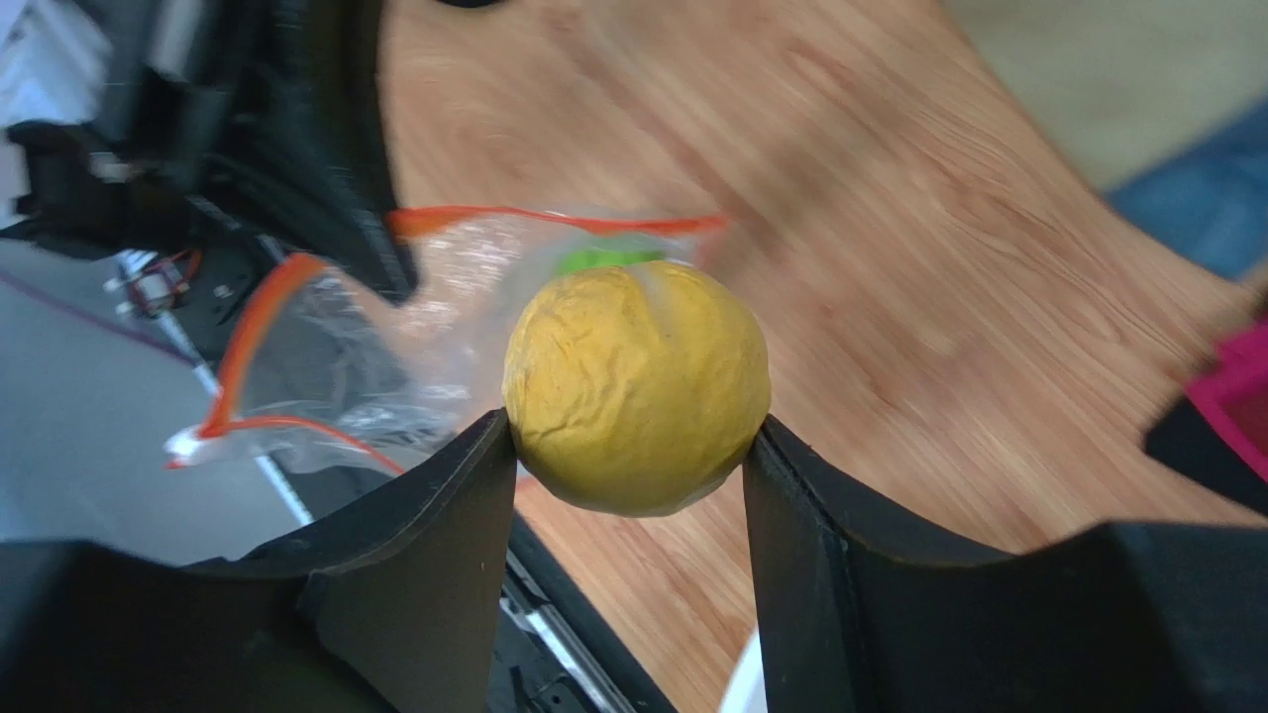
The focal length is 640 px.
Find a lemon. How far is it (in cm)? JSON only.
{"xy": [636, 382], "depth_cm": 12.0}
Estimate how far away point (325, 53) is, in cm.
18.1
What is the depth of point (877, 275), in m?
0.39
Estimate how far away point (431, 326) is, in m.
0.25
